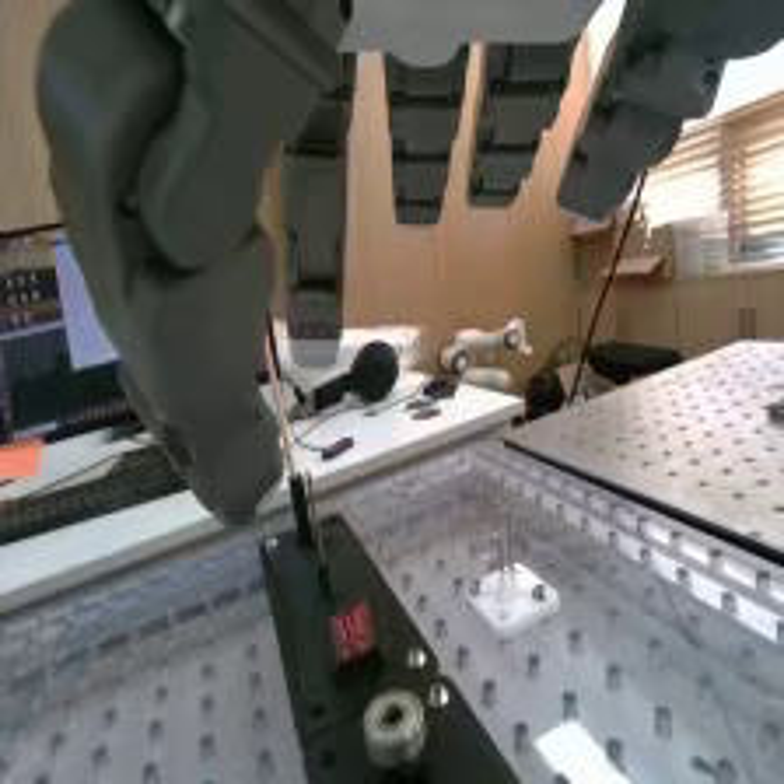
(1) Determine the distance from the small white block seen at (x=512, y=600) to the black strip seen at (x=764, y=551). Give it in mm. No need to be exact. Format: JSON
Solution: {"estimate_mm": 143}
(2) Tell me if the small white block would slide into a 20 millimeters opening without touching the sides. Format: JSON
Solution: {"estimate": false}
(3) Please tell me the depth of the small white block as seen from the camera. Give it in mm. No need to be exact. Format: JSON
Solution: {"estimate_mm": 254}
